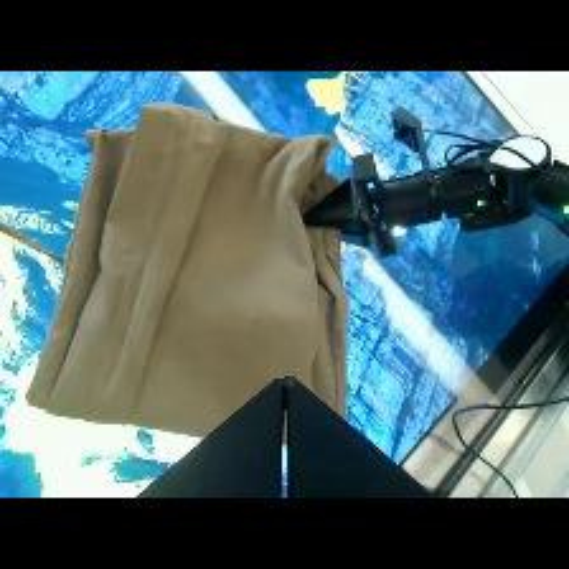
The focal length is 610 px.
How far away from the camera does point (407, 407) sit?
687mm

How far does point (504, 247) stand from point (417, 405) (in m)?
0.29

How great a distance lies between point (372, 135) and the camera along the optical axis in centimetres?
83.6

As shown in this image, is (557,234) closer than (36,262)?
No

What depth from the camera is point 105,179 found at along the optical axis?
1.801ft

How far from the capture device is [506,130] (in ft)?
3.12

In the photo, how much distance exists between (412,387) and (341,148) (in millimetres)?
325

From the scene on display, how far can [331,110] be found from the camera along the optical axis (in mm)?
826

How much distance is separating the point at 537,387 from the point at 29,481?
1.965 feet

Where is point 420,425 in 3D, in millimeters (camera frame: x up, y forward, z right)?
(-147, 685, 174)

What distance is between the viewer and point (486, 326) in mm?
778

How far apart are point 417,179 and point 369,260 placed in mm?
180

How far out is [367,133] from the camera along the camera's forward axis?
2.736 ft

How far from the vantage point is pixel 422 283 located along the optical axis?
0.77m

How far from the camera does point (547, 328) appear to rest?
816 millimetres

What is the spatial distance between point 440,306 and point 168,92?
42.5 centimetres

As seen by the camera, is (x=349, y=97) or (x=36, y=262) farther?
(x=349, y=97)

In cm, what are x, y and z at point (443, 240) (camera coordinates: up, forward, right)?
(7.3, 80.8, 23.6)

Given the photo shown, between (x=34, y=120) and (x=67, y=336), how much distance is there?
0.910ft

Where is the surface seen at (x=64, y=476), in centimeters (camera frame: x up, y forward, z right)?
(-15.9, 53.3, -17.5)

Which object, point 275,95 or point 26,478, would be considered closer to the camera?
point 26,478
